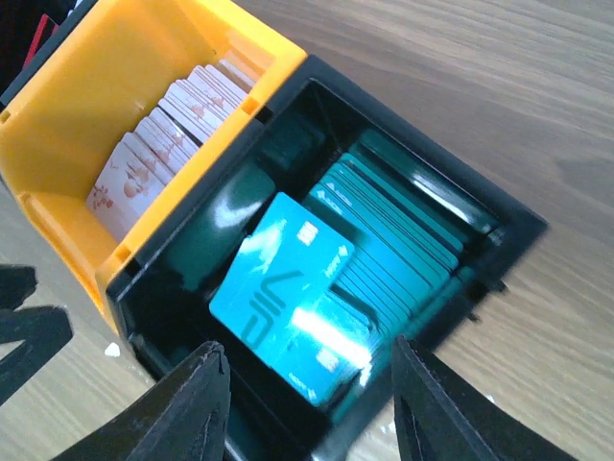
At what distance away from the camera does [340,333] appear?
20.0 centimetres

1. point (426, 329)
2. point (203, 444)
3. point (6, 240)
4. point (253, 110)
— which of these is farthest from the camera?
point (6, 240)

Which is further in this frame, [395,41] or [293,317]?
[395,41]

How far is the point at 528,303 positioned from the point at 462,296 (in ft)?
0.295

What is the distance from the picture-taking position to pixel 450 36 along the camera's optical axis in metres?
0.232

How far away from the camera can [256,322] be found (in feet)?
0.705

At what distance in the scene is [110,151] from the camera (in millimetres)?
259

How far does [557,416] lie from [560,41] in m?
0.206

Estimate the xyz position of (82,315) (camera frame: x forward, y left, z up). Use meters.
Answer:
(0.262, 0.160, -0.059)

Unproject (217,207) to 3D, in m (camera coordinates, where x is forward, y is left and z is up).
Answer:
(0.177, 0.043, 0.011)

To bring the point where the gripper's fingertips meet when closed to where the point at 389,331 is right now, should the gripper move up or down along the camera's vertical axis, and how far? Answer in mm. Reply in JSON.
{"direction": "down", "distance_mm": 19}

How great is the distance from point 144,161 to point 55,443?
0.650 feet

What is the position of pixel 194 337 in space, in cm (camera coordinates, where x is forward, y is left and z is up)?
(22.8, 7.0, -6.4)

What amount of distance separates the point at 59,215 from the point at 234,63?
0.146 m

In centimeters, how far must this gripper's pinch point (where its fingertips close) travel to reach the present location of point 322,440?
6.1

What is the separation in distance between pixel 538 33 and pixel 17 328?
29.7cm

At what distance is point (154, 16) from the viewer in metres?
0.221

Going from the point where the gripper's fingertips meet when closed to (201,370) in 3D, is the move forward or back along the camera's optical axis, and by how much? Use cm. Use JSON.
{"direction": "back", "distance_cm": 1.8}

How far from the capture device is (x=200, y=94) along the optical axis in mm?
249

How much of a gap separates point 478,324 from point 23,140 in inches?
10.76

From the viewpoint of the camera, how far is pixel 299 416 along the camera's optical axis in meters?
0.213

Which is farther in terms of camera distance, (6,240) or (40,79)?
(6,240)

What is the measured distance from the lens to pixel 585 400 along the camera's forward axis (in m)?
0.184

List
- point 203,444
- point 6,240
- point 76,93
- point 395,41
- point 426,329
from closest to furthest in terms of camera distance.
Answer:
point 203,444
point 426,329
point 76,93
point 395,41
point 6,240

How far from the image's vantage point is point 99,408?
0.808 feet

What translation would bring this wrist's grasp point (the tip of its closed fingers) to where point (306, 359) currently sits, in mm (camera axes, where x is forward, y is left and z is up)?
(109, 2, -37)

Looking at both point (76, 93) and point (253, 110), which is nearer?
point (253, 110)
